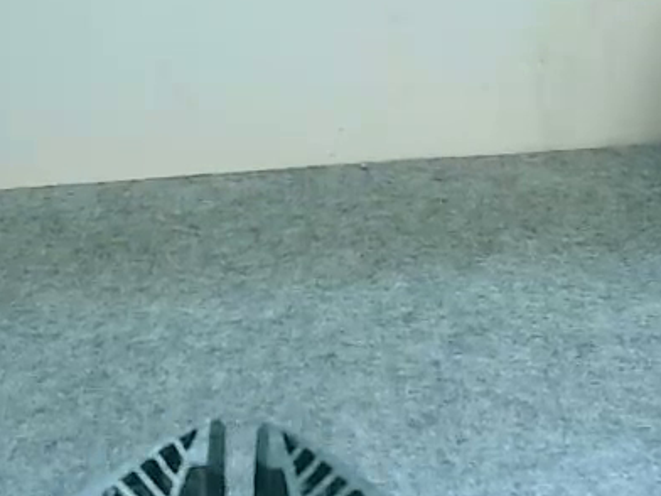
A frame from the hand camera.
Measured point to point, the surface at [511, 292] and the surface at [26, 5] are 0.277 m apart.
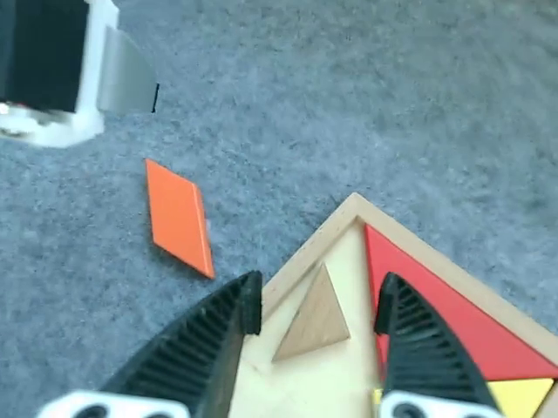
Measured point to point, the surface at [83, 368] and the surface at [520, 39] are 0.285 m apart.
